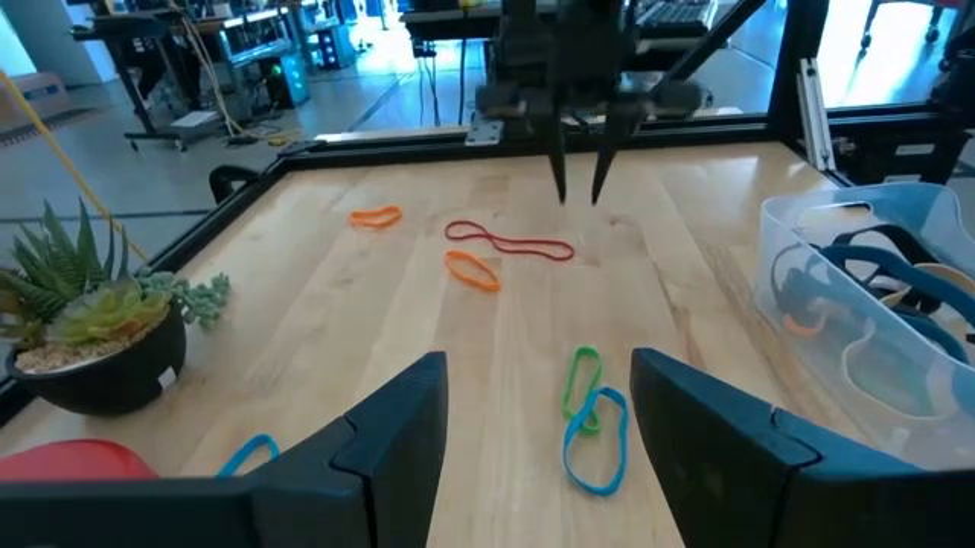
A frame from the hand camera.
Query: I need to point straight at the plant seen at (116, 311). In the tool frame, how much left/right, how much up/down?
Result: left: 10.1 inches / down: 2.9 inches
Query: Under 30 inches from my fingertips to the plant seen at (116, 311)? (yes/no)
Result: yes
